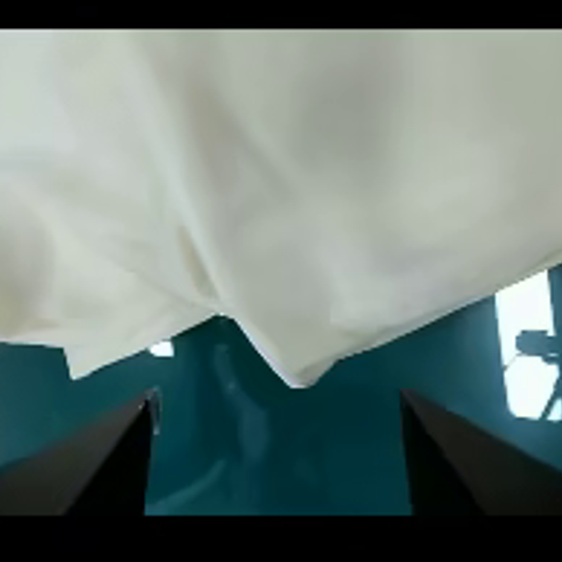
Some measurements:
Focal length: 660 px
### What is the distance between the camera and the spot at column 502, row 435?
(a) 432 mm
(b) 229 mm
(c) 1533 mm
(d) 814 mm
b

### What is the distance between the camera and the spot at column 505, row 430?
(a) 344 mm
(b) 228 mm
b

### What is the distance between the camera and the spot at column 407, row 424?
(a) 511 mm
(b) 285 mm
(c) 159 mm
c

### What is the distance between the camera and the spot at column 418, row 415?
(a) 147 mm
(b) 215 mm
a

